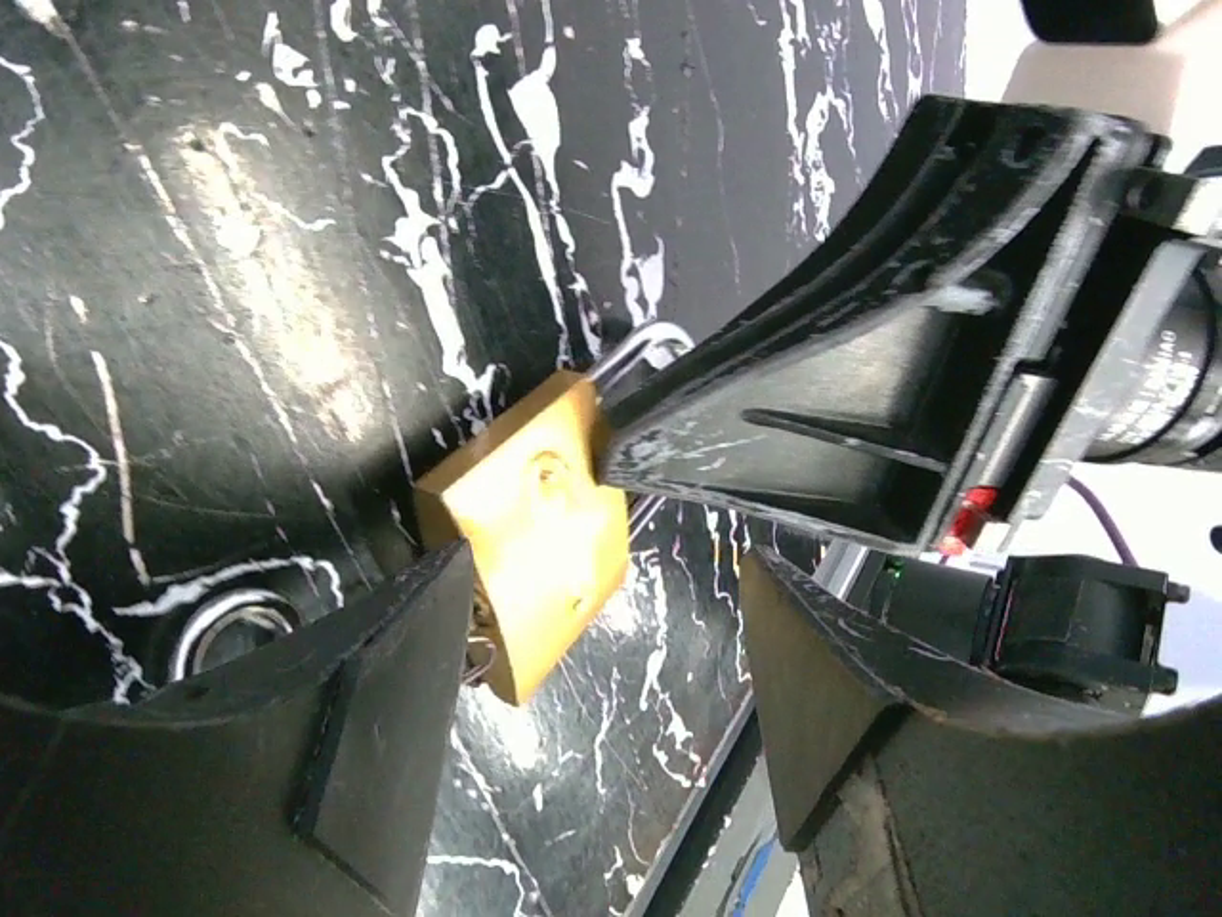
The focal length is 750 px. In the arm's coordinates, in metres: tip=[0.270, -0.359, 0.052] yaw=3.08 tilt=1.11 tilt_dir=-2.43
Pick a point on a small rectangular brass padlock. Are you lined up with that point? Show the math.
Small rectangular brass padlock: at (520, 491)
Spot straight below the gripper: (512, 541)
Gap right in the image ≈ 0.002 m
Gap up in the image ≈ 0.011 m
Image right, in the arm's axes = (cos(yaw), sin(yaw)) = (cos(3.08), sin(3.08)) = (-0.998, 0.062)
Image up, in the arm's axes = (-sin(yaw), cos(yaw)) = (-0.062, -0.998)
Move = gap right × image right + gap up × image up = 0.002 × (-0.998, 0.062) + 0.011 × (-0.062, -0.998) = (-0.003, -0.011) m
Goal = tip + move = (0.270, -0.359) + (-0.003, -0.011) = (0.267, -0.370) m
Distance to move = √((-0.003)² + (-0.011)²) = 0.011 m
Lined up (within 0.02 m)? 0.011 < 0.02, so yes
